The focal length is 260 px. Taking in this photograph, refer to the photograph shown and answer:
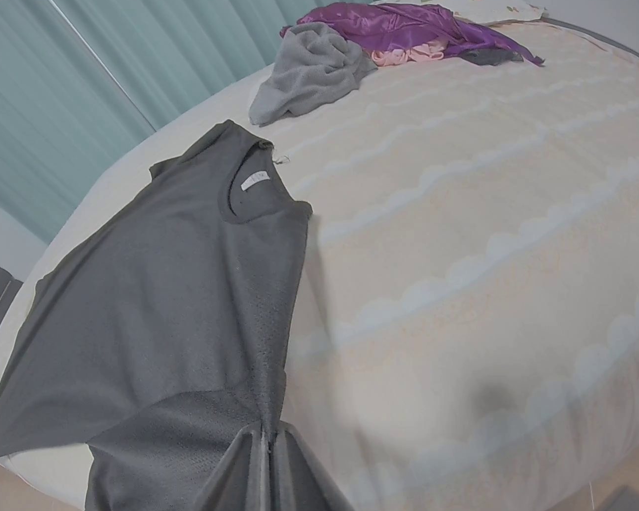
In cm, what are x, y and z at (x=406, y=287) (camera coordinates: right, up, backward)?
(4.9, -1.7, -14.4)

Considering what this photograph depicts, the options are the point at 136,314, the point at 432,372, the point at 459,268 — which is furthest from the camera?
the point at 136,314

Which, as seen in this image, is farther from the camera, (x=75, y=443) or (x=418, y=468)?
(x=75, y=443)

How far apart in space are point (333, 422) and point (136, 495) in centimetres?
12.4

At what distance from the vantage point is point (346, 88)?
368mm

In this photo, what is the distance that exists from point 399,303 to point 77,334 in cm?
32.3

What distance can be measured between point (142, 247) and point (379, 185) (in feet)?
0.853

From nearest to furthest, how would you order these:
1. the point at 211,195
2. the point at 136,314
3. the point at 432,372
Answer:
the point at 432,372 < the point at 136,314 < the point at 211,195

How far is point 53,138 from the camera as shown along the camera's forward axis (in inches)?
43.34

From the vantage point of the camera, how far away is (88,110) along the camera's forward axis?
1.100 meters

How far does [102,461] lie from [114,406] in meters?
0.043

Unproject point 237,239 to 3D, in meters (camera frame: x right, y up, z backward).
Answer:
(-0.063, 0.013, -0.191)

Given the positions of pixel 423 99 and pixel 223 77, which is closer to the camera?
pixel 423 99

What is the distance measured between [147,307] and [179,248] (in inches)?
2.60

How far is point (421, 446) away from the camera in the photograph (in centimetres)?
9.0

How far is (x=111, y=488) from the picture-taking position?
0.269 ft

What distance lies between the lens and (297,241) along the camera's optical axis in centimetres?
17.2

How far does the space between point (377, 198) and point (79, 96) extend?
1.927m

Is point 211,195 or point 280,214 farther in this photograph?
point 211,195

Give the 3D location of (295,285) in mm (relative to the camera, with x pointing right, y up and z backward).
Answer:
(-14, -18, -153)

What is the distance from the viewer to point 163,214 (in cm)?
28.9

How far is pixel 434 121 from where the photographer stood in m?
0.251

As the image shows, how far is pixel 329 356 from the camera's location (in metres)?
0.129
